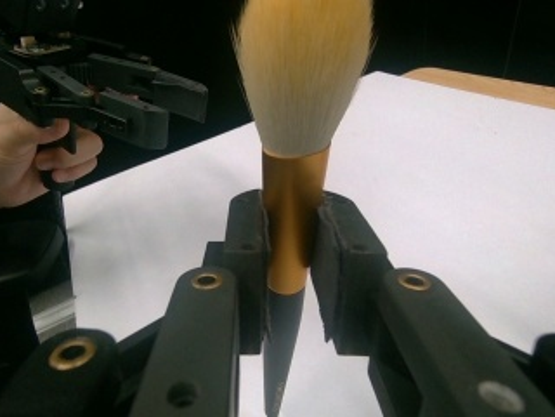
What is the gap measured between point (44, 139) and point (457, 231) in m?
0.295

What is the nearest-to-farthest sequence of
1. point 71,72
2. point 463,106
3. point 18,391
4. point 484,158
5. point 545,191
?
point 18,391, point 71,72, point 545,191, point 484,158, point 463,106

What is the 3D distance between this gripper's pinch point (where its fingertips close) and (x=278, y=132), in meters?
0.039

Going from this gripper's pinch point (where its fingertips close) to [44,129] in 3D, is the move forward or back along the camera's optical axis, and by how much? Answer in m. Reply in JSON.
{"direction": "forward", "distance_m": 0.119}

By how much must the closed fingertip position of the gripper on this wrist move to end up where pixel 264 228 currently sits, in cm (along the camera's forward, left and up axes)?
(-2.6, 0.5, 0.2)

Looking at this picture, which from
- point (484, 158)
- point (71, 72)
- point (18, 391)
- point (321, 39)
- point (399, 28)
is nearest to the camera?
point (18, 391)

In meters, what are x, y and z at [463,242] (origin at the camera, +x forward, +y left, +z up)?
(0.276, -0.132, -0.024)

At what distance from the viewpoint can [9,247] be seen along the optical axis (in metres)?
0.319

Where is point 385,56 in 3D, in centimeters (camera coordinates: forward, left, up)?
(139.5, -39.3, 55.4)

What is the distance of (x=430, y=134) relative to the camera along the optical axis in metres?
0.411

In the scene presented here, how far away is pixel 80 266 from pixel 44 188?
82mm

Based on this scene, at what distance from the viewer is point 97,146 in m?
0.276

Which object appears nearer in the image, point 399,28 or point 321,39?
point 321,39

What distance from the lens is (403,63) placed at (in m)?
1.420

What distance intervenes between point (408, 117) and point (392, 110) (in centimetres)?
3.0

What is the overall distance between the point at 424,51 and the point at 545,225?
1326mm

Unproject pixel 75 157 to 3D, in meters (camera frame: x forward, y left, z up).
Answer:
(0.266, 0.148, 0.037)

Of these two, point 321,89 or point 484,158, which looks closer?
point 321,89

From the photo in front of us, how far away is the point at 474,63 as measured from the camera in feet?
4.365

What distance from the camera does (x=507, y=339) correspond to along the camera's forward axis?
0.690 feet

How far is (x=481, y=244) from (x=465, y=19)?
129.0 centimetres

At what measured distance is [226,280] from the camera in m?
0.069

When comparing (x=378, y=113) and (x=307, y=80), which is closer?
(x=307, y=80)

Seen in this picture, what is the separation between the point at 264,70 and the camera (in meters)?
0.072

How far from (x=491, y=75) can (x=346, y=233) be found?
1.501 meters

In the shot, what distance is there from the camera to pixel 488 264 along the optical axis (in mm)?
254

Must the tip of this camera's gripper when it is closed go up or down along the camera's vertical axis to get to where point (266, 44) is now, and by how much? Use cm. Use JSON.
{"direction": "up", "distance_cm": 3.7}
